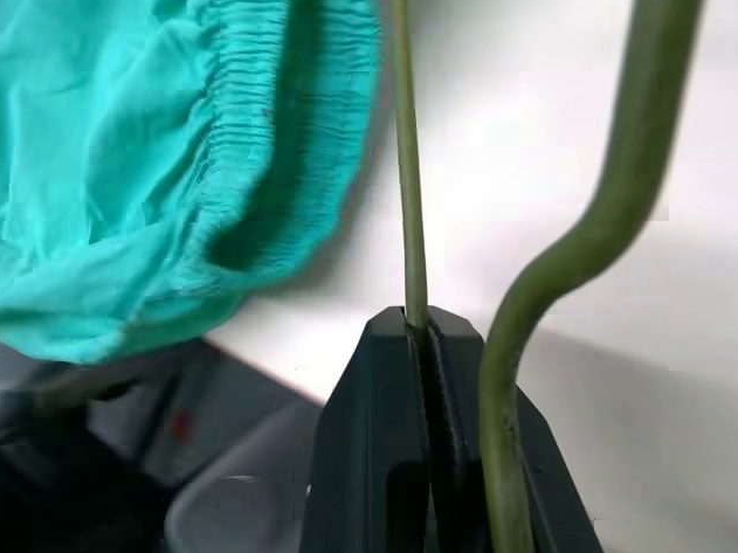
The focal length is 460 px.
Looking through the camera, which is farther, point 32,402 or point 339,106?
point 32,402

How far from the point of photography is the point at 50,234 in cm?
17.4

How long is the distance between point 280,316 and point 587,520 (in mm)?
136

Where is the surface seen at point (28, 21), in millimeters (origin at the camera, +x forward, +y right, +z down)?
(174, -131, -98)

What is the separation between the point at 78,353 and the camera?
0.532 feet

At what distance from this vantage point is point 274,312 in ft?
0.580

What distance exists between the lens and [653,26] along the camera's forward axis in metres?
0.041

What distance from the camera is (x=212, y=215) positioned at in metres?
0.120

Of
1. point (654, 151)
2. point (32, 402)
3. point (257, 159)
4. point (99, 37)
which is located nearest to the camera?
point (654, 151)

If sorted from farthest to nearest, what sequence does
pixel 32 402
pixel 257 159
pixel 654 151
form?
pixel 32 402
pixel 257 159
pixel 654 151

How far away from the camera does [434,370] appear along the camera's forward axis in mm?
72

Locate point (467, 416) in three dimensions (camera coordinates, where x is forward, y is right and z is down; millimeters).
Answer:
(62, 13, 19)

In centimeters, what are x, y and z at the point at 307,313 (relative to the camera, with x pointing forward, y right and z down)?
(17.1, -2.3, 1.4)

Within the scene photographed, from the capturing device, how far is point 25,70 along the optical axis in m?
0.181

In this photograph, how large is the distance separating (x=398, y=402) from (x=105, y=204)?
0.139m

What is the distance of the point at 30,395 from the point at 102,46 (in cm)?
33.1

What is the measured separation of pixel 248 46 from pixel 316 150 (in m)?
0.032

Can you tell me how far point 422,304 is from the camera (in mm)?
85

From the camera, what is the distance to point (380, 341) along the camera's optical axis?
0.073 meters

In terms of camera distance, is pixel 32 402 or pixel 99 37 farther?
pixel 32 402

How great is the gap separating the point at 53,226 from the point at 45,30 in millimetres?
75

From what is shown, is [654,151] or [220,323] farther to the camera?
[220,323]
